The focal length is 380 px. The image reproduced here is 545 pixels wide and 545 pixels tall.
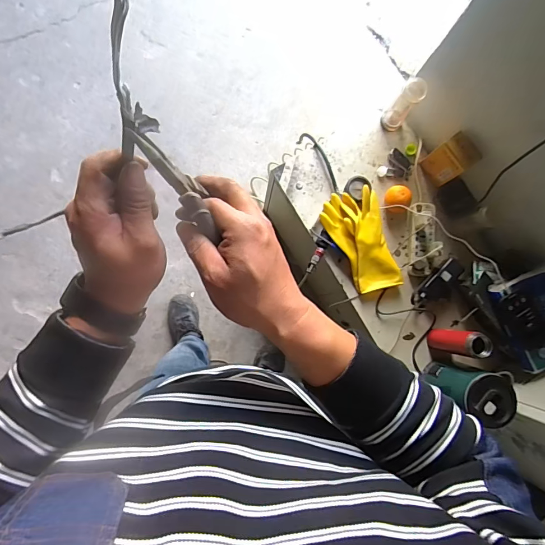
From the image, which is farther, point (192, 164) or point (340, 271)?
point (192, 164)

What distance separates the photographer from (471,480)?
1.022 feet

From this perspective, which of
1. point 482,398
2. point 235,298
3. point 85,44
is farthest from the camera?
point 85,44

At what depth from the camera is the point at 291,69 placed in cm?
128.4

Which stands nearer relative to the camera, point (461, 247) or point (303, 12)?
point (461, 247)

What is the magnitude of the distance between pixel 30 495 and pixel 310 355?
0.697ft

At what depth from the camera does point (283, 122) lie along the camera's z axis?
1286mm

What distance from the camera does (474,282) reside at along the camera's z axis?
0.815 m

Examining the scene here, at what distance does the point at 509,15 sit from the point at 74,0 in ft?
4.229

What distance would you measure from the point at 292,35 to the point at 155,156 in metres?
1.265

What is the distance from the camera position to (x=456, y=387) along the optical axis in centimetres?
75.6

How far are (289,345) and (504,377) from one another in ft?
1.893

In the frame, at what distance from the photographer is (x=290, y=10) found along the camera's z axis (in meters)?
1.312

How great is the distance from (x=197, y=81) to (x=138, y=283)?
47.03 inches

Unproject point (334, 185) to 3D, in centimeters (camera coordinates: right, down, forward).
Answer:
(15.7, -22.0, 95.7)

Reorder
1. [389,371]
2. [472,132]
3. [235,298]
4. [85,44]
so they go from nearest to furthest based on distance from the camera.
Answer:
[235,298] → [389,371] → [472,132] → [85,44]

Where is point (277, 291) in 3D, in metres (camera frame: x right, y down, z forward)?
(0.004, 0.016, 0.313)

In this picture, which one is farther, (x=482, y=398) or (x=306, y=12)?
(x=306, y=12)

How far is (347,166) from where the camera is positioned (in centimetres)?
96.2

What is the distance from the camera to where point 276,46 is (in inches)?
50.76

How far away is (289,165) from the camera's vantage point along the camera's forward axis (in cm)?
96.8

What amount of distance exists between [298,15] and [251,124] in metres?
0.418

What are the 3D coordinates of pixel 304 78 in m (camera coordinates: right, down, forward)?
(0.109, -0.657, 1.281)
